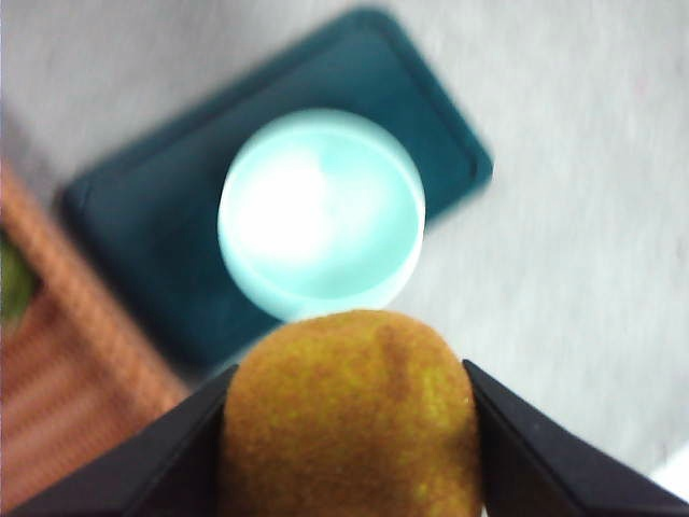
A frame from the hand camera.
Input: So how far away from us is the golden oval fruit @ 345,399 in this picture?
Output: 3.4 inches.
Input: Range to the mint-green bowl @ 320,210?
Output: 13.5 inches.
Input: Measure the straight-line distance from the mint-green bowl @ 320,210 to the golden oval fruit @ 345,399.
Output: 10.4 inches.
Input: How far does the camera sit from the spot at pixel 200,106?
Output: 13.3 inches.
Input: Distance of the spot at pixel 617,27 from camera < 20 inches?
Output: Yes.
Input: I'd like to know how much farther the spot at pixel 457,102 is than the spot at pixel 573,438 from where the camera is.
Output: 10.9 inches.
